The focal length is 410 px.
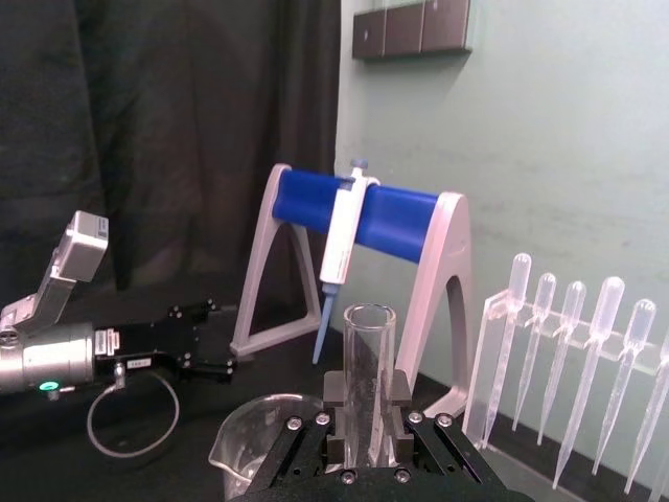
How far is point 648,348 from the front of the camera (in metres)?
0.310

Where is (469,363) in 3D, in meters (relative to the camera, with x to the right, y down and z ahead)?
(0.161, 0.132, 0.486)

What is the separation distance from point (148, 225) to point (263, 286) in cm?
31.0

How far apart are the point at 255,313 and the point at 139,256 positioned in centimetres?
28.5

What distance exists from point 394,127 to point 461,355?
0.565m

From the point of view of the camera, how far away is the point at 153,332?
1.397 feet

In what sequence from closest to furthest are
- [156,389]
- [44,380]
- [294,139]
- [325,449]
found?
[325,449] → [44,380] → [156,389] → [294,139]

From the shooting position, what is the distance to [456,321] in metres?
0.463

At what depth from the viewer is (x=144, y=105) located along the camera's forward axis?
752 millimetres

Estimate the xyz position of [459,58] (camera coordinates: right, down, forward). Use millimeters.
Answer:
(235, -363, 765)

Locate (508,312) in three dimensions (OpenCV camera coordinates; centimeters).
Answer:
(15.8, 5.4, 37.0)

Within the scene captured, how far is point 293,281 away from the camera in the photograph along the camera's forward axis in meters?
1.045

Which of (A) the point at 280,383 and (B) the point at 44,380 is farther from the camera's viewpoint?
(A) the point at 280,383

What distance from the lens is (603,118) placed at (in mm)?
626

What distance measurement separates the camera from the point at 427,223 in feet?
1.326

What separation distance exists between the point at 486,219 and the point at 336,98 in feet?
1.432

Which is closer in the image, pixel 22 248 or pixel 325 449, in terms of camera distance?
pixel 325 449

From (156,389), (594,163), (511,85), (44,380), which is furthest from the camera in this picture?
(511,85)

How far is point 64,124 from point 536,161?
79.3 cm

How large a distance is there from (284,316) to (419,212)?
403mm

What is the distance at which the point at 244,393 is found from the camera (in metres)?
0.527

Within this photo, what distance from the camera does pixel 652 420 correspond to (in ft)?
1.003

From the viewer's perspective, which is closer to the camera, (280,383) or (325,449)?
(325,449)
